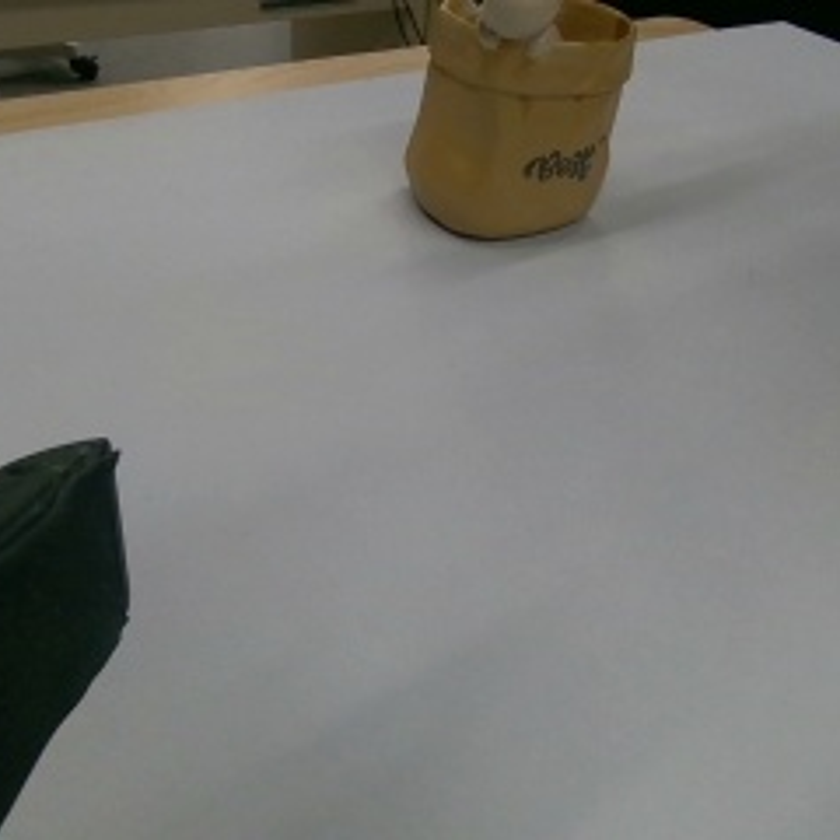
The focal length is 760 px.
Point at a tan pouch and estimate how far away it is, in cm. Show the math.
Pixel: (509, 141)
Edges: (424, 98), (606, 133)
Apparent size = sqrt((606 - 424)^2 + (133 - 98)^2) = 185 px
Real size ≈ 7.3 cm
Depth = focal length * real size / apparent size = 760 * 7.3 / 185 = 30.0 cm
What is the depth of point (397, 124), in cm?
39.5
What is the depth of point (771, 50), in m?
0.556
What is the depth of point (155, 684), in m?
0.162
